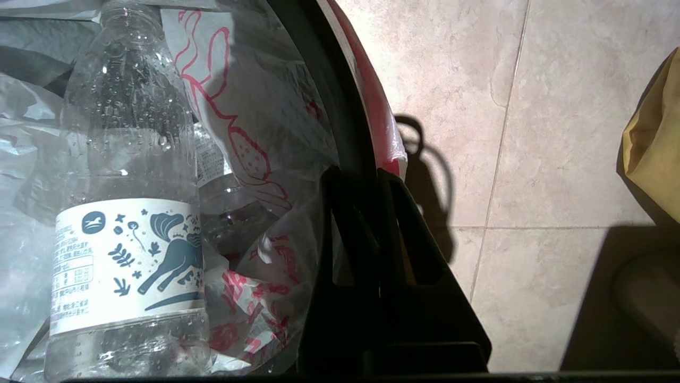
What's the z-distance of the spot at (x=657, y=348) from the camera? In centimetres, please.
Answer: Roughly 56.2 centimetres from the viewpoint.
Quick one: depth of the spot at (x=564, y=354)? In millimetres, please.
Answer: Depth: 549 millimetres.
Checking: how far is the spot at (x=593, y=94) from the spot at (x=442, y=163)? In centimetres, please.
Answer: Looks like 19.3 centimetres.
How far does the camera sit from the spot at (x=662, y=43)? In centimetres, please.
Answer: About 38.2 centimetres from the camera.
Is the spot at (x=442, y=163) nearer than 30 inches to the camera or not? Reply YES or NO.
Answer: YES
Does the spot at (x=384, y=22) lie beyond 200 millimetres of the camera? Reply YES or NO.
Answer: YES
